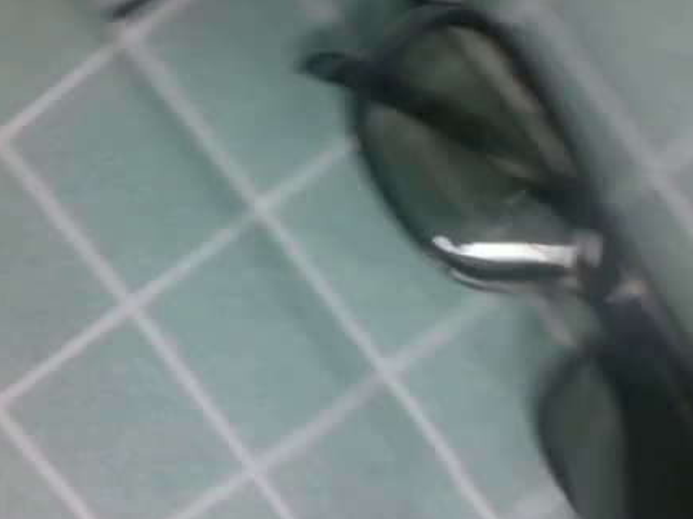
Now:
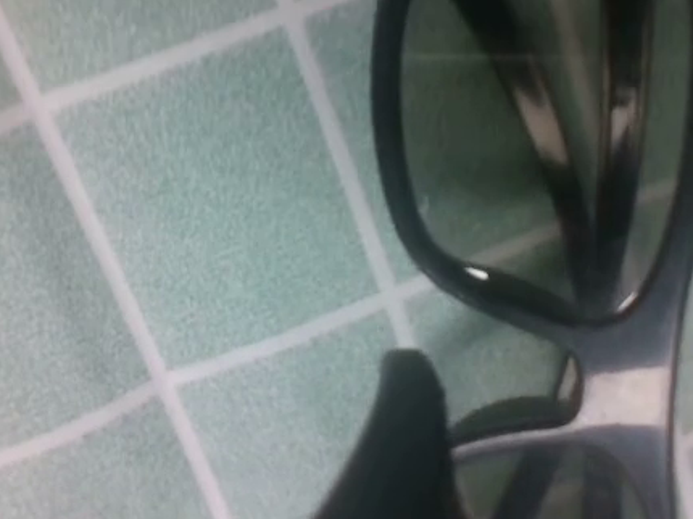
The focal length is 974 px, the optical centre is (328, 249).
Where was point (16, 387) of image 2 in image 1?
[292, 391]
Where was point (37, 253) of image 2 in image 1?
[284, 299]
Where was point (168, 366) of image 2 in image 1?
[383, 355]
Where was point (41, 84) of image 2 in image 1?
[261, 192]
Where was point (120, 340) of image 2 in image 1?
[348, 344]
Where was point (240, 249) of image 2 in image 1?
[410, 263]
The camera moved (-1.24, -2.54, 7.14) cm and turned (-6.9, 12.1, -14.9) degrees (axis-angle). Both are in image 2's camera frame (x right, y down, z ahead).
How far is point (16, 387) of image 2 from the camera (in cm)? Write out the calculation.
In image 1: (292, 391)
Lens distortion: small
Without the rotation = (292, 391) rotated by (6.9, -12.1, 14.9) degrees = (63, 235)
Shift in y = 235 − 387 = -152 px
Pixels from centre = 235 − 249 = -14 px
Depth = (focal length × move down − pixels from centre × move ahead) ÷ shift = (974 × (-2.54) − (-14) × 7.14) ÷ (-152) = (-2473.96 − (-99.96)) ÷ (-152) = -2374 ÷ (-152) = 15.6 cm
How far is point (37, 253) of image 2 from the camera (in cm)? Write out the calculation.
In image 1: (284, 299)
Lens distortion: small
Without the rotation = (284, 299) rotated by (6.9, -12.1, 14.9) degrees = (78, 141)
Shift in y = 141 − 253 = -112 px
Pixels from centre = 141 − 249 = -108 px
Depth = (focal length × move down − pixels from centre × move ahead) ÷ shift = (974 × (-2.54) − (-108) × 7.14) ÷ (-112) = (-2473.96 − (-771.12)) ÷ (-112) = -1702.84 ÷ (-112) = 15.2 cm
